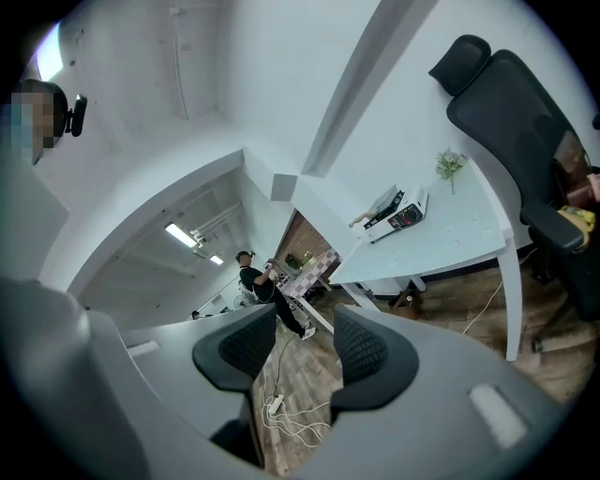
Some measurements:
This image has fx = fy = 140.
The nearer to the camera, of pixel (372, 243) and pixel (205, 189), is pixel (372, 243).
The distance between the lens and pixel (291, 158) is 109.1 centimeters.
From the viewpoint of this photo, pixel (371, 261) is 54.4 centimeters away.
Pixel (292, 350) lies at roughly 178.7 centimeters from the camera.
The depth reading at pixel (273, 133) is 102.4 centimeters.
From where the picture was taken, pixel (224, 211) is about 294.6 centimeters away.
